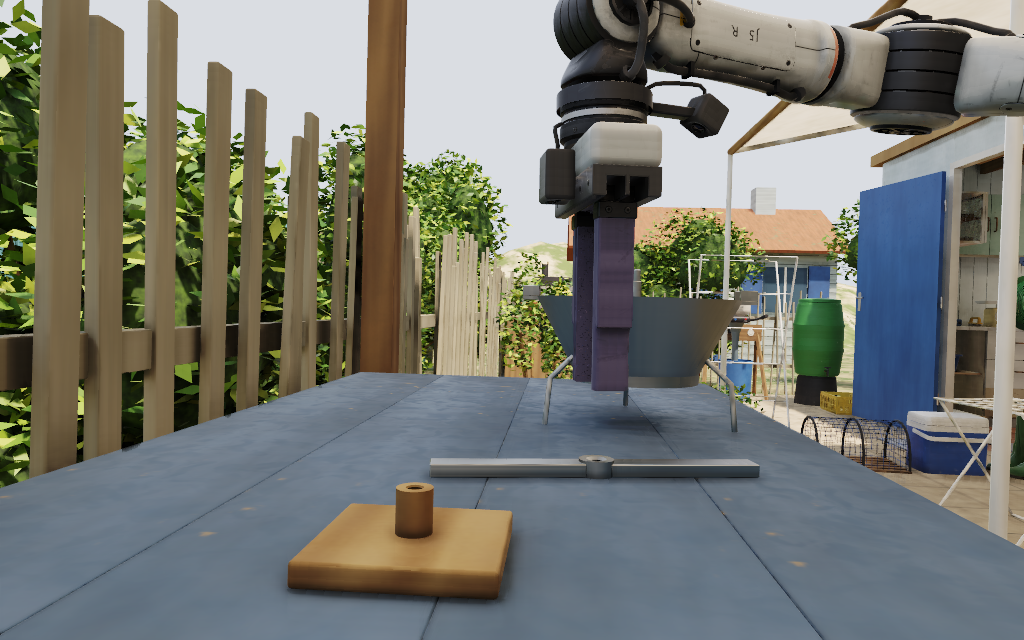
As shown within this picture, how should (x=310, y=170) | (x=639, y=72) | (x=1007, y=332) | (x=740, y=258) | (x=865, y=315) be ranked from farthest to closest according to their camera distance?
(x=740, y=258)
(x=865, y=315)
(x=1007, y=332)
(x=310, y=170)
(x=639, y=72)

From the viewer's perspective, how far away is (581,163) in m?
0.472

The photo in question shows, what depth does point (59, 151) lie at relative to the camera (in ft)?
1.680

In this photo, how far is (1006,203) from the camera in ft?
4.829

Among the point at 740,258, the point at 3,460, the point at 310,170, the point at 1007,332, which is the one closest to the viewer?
the point at 310,170

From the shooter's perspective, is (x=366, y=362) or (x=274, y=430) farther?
(x=366, y=362)

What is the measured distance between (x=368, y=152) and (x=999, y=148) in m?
5.122

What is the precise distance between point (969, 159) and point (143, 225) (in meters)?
5.644

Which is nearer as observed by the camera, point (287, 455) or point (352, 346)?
point (287, 455)

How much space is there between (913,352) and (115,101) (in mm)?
6177

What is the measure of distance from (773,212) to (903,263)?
8.838 meters

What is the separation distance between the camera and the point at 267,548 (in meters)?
0.342

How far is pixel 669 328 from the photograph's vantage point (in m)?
0.664

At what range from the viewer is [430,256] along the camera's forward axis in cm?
416.7

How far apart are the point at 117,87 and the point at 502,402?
1.748ft

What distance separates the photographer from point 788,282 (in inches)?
510.70

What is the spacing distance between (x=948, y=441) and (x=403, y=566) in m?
4.598

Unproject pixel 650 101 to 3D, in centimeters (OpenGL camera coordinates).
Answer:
(9.8, 15.5, -49.2)

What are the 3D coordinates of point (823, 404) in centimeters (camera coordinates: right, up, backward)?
(304.9, -82.7, -679.7)

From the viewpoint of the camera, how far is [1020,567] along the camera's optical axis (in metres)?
0.344

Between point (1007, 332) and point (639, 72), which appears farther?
point (1007, 332)

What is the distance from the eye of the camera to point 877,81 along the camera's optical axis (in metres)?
0.584

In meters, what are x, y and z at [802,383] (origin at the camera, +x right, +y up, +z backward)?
(3.000, -0.656, -7.172)
